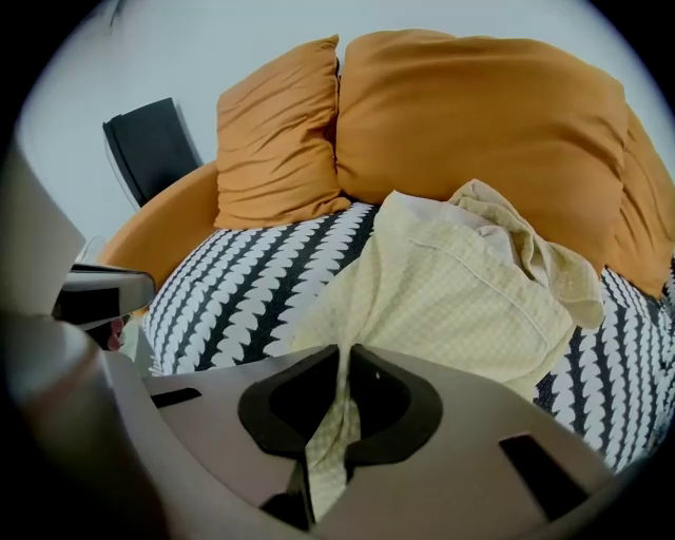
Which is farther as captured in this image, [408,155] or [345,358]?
[408,155]

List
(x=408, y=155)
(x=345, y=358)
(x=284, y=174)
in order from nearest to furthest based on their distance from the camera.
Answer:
(x=345, y=358), (x=408, y=155), (x=284, y=174)

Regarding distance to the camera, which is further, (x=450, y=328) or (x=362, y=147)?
(x=362, y=147)

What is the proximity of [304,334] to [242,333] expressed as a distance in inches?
3.26

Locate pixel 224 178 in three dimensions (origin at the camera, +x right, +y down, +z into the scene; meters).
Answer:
(-0.279, -0.206, 0.286)

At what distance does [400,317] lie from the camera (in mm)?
115

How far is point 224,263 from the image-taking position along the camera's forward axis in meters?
0.240

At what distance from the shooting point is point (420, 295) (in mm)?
120

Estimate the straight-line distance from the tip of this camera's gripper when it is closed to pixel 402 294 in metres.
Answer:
0.063

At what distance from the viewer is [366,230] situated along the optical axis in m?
0.222

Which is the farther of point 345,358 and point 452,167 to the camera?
point 452,167

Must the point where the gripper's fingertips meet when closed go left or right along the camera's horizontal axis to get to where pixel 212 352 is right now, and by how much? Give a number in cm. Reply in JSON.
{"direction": "left", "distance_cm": 14.2}

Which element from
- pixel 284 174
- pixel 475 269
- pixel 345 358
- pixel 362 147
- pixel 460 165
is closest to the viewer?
pixel 345 358

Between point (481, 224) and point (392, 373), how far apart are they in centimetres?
16.8

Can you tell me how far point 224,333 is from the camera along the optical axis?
14.8 cm

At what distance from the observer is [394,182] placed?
0.211m

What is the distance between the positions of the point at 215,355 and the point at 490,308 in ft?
0.893

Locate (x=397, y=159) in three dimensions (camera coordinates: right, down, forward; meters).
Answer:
(0.072, -0.151, 0.191)

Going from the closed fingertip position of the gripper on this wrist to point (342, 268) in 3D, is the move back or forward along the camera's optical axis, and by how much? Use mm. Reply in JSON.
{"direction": "forward", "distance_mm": 70}

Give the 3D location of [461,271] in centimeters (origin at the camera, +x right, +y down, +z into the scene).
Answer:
(10.2, 0.3, 12.3)

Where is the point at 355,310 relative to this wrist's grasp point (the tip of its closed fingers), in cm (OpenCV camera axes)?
(1.5, -2.0, 1.3)

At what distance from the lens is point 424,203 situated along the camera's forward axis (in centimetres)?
17.5

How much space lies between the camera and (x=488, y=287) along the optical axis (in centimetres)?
11.1

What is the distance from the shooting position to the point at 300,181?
25.4 cm

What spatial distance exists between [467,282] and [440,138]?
0.555 feet

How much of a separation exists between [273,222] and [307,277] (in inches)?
6.85

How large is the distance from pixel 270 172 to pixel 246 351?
0.922 feet
